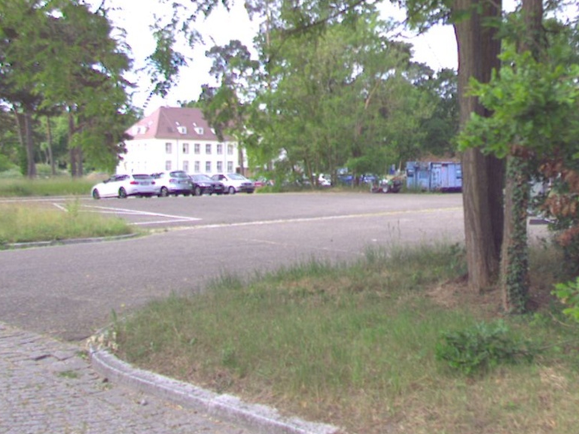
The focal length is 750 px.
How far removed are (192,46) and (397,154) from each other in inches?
1522

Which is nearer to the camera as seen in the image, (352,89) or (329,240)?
(329,240)

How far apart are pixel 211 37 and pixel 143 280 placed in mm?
5357

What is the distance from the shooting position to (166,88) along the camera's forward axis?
6.45 metres

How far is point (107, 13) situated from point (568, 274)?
17.7 ft

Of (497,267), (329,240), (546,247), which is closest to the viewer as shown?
(497,267)

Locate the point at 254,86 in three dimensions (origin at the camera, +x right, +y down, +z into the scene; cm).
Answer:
(-39, -149, 889)

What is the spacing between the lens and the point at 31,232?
17702mm

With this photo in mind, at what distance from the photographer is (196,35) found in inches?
254

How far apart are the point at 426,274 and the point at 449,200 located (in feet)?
94.9

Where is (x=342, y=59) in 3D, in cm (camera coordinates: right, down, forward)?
(315, -878, 4259)

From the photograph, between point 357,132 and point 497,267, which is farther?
point 357,132

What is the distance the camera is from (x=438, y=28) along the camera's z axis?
10.7 metres

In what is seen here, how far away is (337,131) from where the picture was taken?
40.9m

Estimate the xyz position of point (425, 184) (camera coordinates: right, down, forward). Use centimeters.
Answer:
(771, -178, 4184)

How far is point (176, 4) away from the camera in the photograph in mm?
7397

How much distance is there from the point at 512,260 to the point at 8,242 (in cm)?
1295

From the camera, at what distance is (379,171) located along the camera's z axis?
43.2 metres

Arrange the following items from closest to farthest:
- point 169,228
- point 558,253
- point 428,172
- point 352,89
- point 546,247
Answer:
point 558,253 < point 546,247 < point 169,228 < point 428,172 < point 352,89

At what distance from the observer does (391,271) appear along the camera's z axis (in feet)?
31.6

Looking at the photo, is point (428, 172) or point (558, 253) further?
point (428, 172)

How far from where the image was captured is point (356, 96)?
4178cm

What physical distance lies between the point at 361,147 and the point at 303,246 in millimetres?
27969
